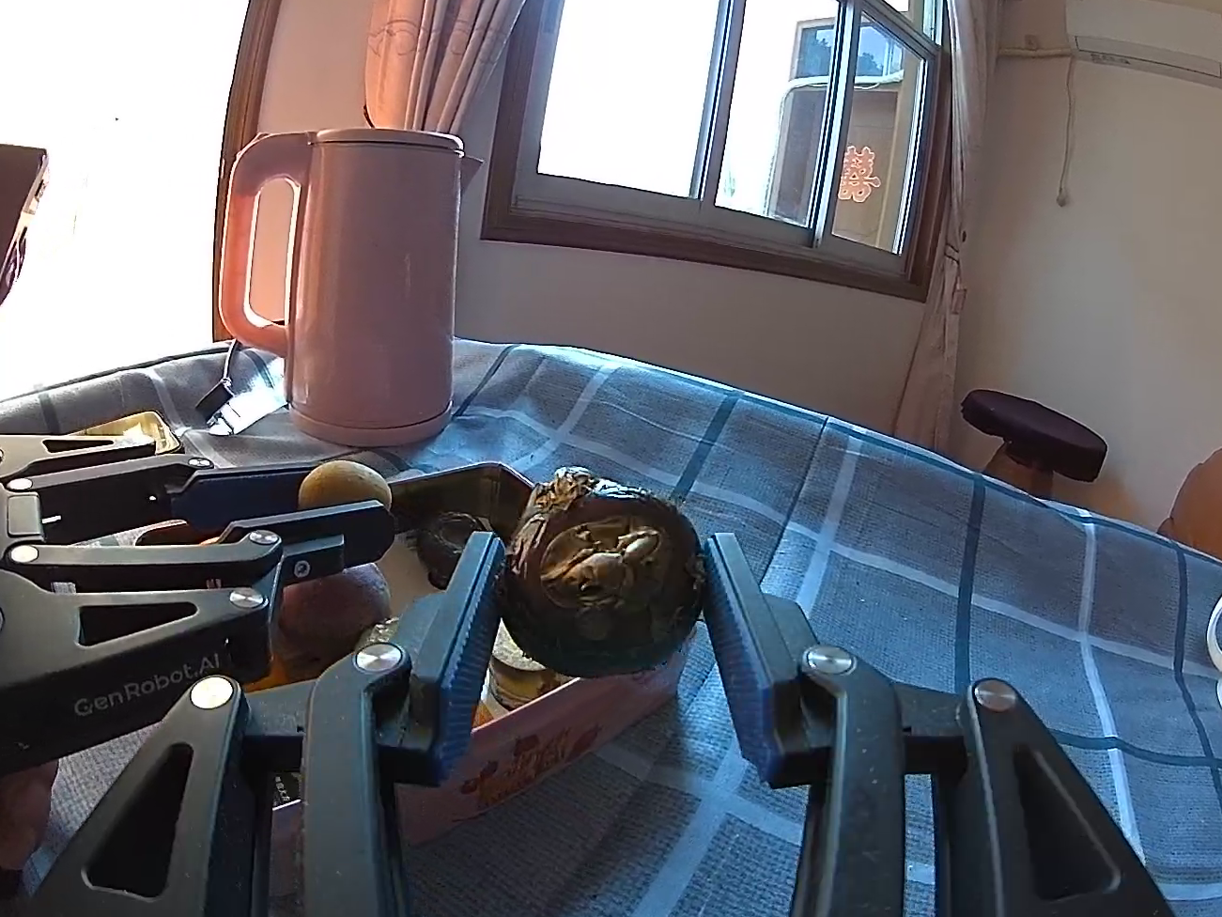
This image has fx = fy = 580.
- To set a cup down right next to the pink kettle, which side of the image should it go on, left or right?
- left
- If I tell a helper to swap the dark wrinkled fruit at (604, 575) with the pink kettle, in which direction would they carry the pink kettle across the image, left or right?
- right
- When rendering a z-buffer whose values increase with distance from the camera, which has the smaller value, the dark wrinkled fruit at (604, 575) or the pink kettle?
- the dark wrinkled fruit
